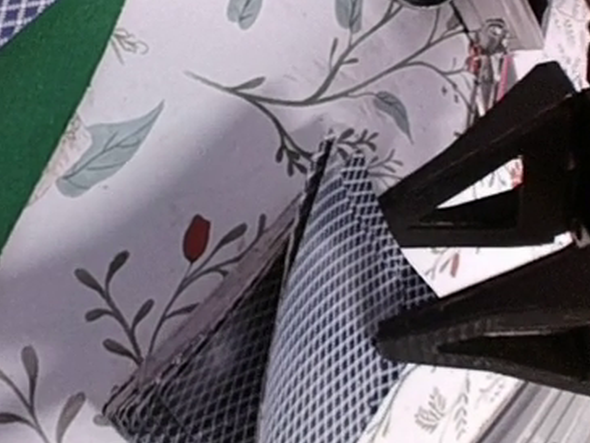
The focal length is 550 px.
- I need the actual distance from pixel x=73, y=364 to pixel x=251, y=317, not the on-screen one. Answer in inches.
- roughly 1.6 in
- I need the actual distance from pixel x=243, y=437 to pixel x=4, y=206, not the on-screen one. Answer in inches.
- roughly 2.7 in
- I need the actual distance from pixel x=497, y=207 to pixel x=181, y=101, not the on-screen one. Answer in inches.
- roughly 4.5 in
- What's the distance to pixel x=4, y=206 from the camera position (inches)?
- roughly 3.8 in
- Please compare pixel x=181, y=101 and pixel x=497, y=207 and say which is nearer to the camera.
- pixel x=181, y=101
- Pixel x=243, y=437: less than 2 in from camera? Return a boolean.
- false
- So how far away from us is pixel x=73, y=364 in this picture (inches)?
- roughly 4.4 in
- At what distance from the camera does pixel x=91, y=193 appear (inches)?
- roughly 4.4 in
